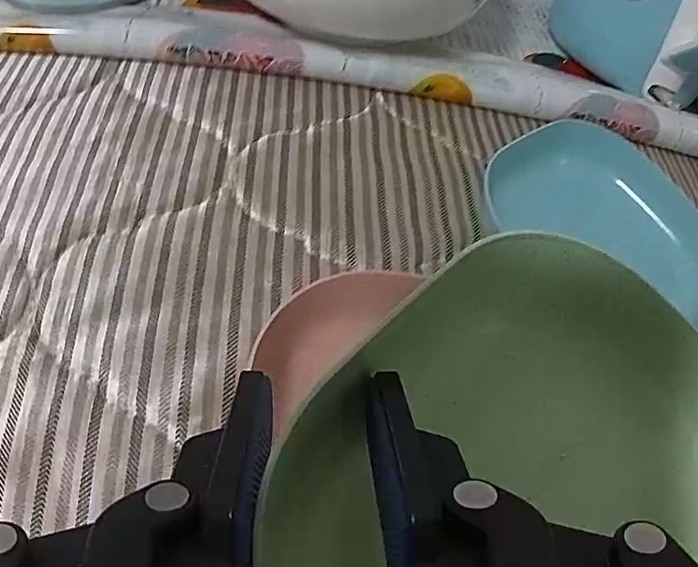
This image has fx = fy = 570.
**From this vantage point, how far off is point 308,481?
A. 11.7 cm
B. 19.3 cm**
A.

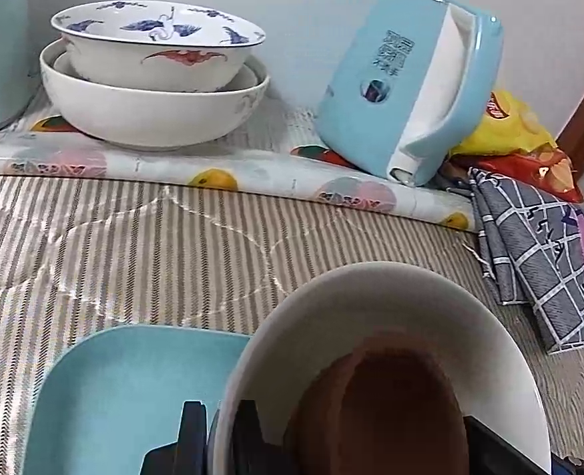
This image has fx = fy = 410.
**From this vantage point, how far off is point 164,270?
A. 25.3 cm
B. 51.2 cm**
A.

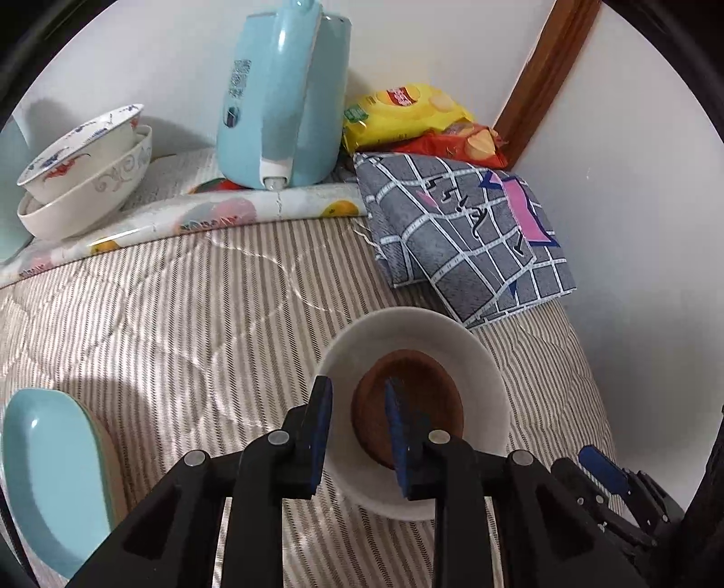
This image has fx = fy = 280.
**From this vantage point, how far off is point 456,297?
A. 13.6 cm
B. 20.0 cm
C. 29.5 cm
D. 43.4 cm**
B.

